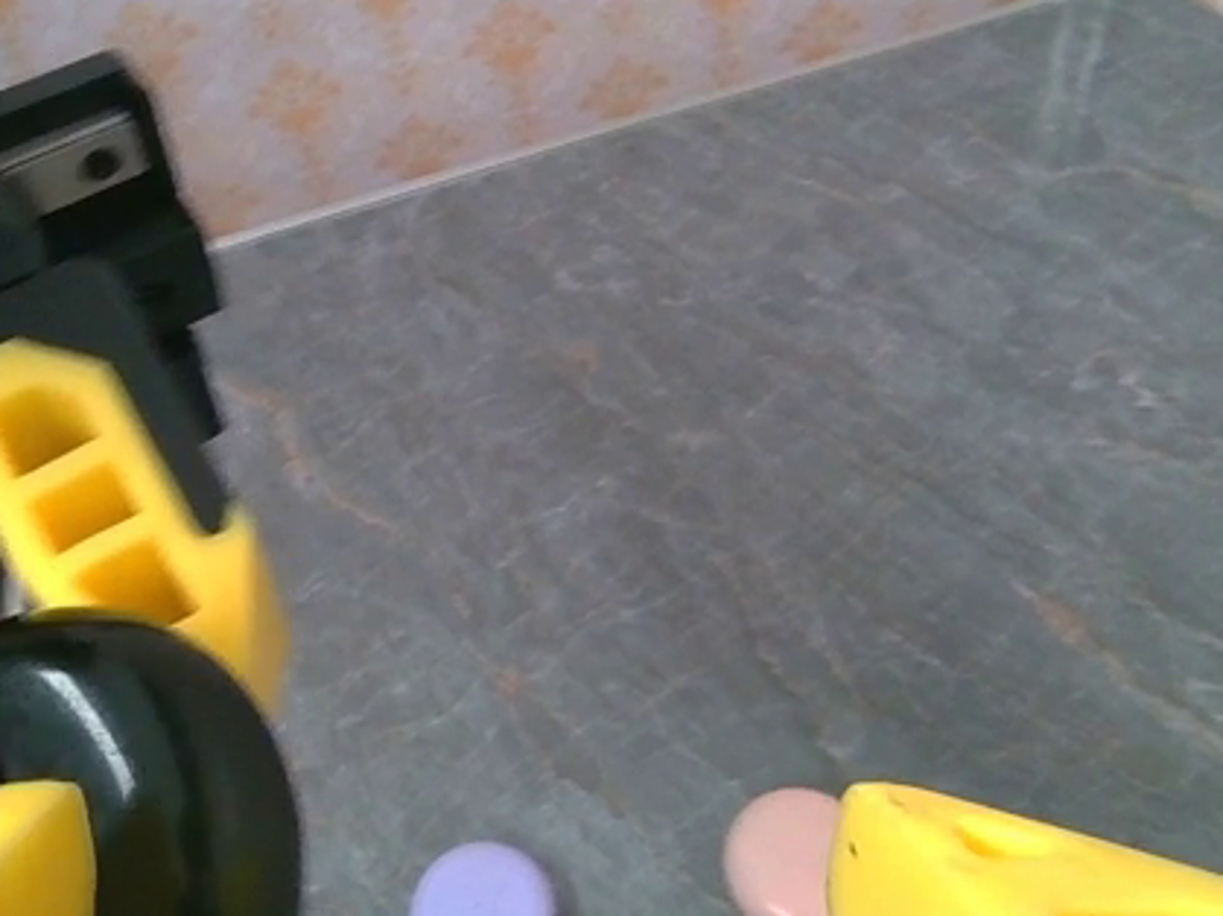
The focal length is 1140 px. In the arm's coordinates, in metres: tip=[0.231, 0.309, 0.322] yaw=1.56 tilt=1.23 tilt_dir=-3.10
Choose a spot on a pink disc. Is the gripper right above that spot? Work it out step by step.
Pink disc: at (792, 864)
Where the gripper would land: below the picture
Gap right in the picture ≈ 0.059 m
Gap up in the picture ≈ 0.109 m
Picture right, in the arm's axes = (cos(yaw), sin(yaw)) = (cos(1.56), sin(1.56)) = (0.011, 1.000)
Picture up, in the arm's axes = (-sin(yaw), cos(yaw)) = (-1.000, 0.011)
Move = gap right * picture right + gap up * picture up = 0.059 * (0.011, 1.000) + 0.109 * (-1.000, 0.011) = (-0.108, 0.060) m
Target = tip + move = (0.231, 0.309) + (-0.108, 0.060) = (0.123, 0.369) m
Distance to move = sqrt((-0.108)^2 + 0.060^2) = 0.124 m
Lined up (within 0.02 m)? 0.124 >= 0.02, so no
